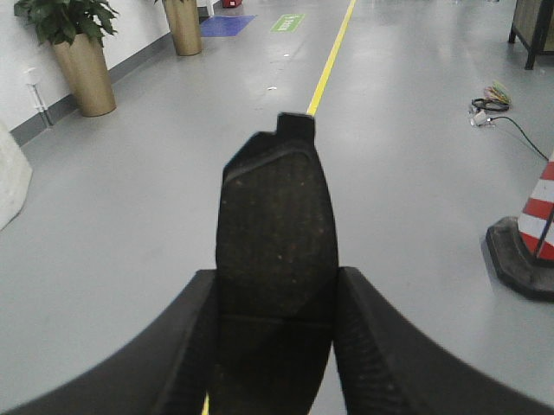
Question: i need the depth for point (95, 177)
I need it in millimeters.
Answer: 2240 mm.

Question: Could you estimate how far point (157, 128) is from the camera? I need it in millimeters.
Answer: 2697 mm.

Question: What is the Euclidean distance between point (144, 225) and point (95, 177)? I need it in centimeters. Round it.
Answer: 58 cm.

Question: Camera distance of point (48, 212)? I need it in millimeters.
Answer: 2011 mm.

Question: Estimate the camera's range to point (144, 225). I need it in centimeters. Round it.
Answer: 186 cm.

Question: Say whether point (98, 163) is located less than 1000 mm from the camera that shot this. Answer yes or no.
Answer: No.

